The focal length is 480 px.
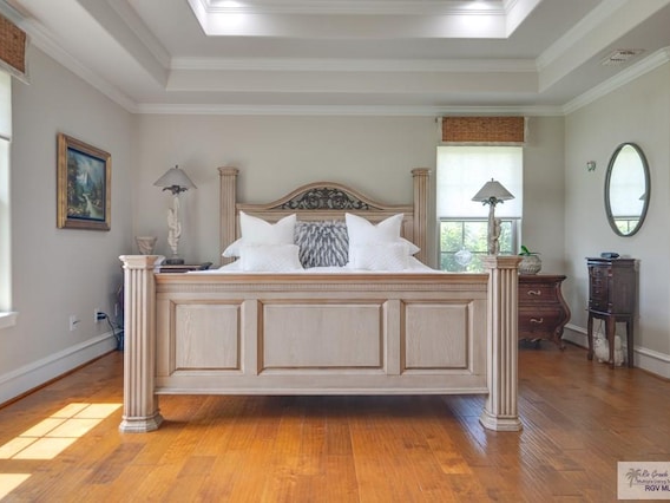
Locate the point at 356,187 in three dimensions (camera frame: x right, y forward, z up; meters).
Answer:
(0.24, 5.18, 0.70)

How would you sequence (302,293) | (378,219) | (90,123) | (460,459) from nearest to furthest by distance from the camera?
1. (460,459)
2. (302,293)
3. (90,123)
4. (378,219)

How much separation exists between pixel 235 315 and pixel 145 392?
63 centimetres

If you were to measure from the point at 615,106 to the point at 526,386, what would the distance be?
2770 mm

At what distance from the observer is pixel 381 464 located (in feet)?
7.24

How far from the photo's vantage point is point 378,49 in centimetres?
429

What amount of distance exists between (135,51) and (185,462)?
3.20 m

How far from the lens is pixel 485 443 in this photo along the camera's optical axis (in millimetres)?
2467

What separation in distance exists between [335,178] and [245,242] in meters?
1.30

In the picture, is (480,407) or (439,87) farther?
(439,87)

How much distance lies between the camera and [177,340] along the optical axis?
2.66m

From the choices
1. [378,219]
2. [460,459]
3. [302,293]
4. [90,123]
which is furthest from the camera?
[378,219]

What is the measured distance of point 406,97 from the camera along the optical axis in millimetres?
4797

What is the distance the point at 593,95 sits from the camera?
473 cm

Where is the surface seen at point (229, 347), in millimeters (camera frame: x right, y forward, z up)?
(-596, 2669, -542)

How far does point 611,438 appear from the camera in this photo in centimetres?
253

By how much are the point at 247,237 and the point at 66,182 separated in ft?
5.14

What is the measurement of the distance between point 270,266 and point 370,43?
2.14 meters

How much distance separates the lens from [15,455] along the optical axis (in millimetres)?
2280

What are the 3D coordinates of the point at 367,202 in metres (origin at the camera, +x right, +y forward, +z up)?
(0.34, 5.05, 0.52)

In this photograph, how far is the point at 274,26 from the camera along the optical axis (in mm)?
3977

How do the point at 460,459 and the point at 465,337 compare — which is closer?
the point at 460,459
